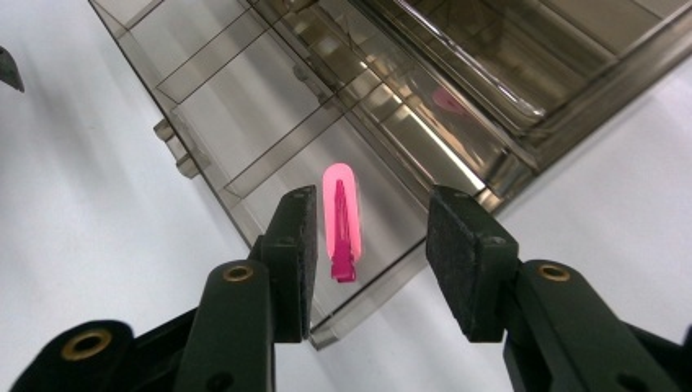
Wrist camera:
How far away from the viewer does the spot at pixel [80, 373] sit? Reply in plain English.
The spot at pixel [80, 373] has a depth from the camera of 5.1 cm.
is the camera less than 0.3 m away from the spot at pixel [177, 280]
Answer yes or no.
yes
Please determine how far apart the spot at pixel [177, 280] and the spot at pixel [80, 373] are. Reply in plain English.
The Euclidean distance from the spot at pixel [177, 280] to the spot at pixel [80, 373] measures 15.6 cm.
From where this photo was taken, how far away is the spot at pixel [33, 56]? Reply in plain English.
The spot at pixel [33, 56] sits 27.1 cm from the camera.
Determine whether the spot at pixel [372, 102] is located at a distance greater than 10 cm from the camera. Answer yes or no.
yes
